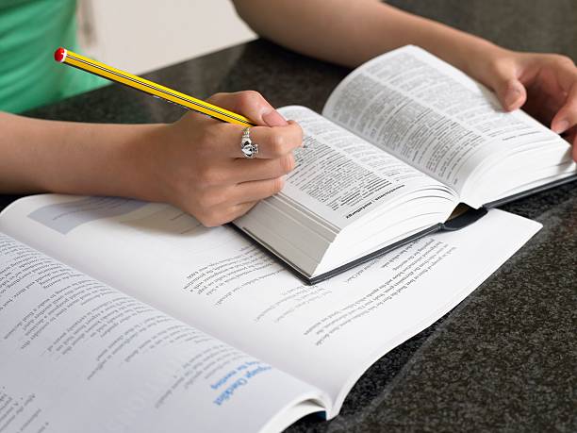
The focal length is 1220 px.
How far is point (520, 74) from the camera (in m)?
1.05
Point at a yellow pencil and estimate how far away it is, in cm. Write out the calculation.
Pixel: (148, 87)
Edge pixels: (54, 53), (254, 124)
Size in the image = sqrt((254 - 54)^2 + (124 - 53)^2) = 212 px
Actual size ≈ 14.5 cm
Distance from the camera = focal length * actual size / size in the image = 1220 * 14.5 / 212 = 83.4 cm
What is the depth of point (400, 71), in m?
1.03
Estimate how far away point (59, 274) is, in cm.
82.7
